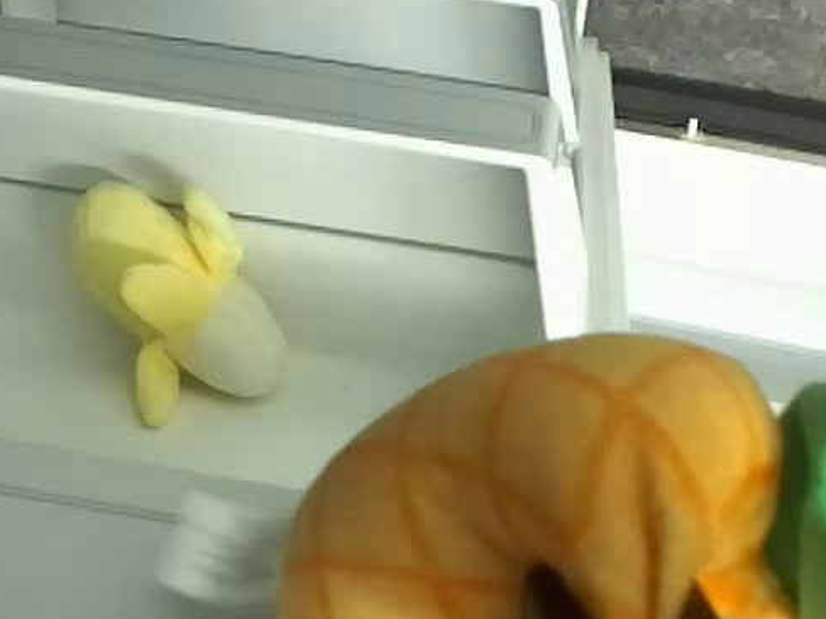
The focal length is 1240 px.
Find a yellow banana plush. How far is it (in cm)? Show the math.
Location: (156, 259)
Edge pixels: (128, 185), (217, 390)
Size in pixels = sqrt((217 - 128)^2 + (390 - 185)^2) = 223 px
True size: about 10.7 cm
Depth = focal length * true size / size in pixels = 1240 * 10.7 / 223 = 59.5 cm
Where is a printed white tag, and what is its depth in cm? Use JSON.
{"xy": [231, 538], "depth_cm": 27.9}
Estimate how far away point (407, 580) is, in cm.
17.2
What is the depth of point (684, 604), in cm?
15.3
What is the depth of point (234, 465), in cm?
58.9
